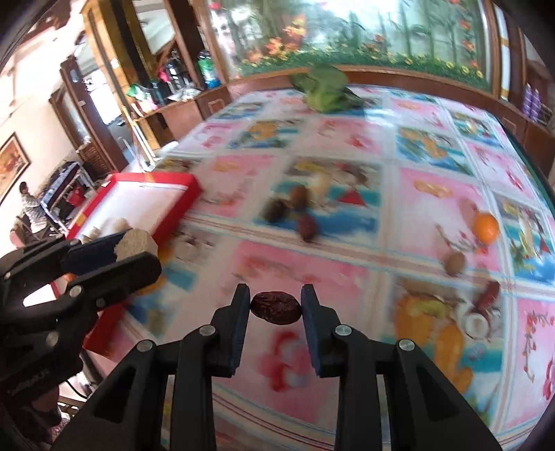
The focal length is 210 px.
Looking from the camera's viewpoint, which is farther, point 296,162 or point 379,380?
point 296,162

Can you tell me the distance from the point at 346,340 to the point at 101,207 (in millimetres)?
473

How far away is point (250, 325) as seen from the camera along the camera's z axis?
151mm

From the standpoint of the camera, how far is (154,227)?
21.5cm

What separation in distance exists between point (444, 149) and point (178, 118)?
66.61 inches

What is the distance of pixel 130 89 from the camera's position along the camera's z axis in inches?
47.90

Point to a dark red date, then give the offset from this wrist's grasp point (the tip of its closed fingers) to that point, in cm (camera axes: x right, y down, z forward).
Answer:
(276, 308), offset (0.0, 0.4, -1.6)

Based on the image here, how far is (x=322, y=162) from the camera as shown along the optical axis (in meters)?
0.262

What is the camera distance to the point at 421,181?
203 millimetres

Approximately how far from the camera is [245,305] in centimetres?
10.3

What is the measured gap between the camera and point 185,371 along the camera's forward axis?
5.4 cm

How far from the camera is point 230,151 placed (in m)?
0.346

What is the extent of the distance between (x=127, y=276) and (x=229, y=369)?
62mm

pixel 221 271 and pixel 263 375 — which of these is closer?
pixel 263 375

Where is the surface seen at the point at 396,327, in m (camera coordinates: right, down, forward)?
(0.086, 0.066, 0.123)

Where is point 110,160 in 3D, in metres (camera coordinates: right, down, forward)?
(-2.682, -1.210, 2.547)

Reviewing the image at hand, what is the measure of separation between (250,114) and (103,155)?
3570 millimetres

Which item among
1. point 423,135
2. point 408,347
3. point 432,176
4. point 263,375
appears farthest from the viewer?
point 423,135
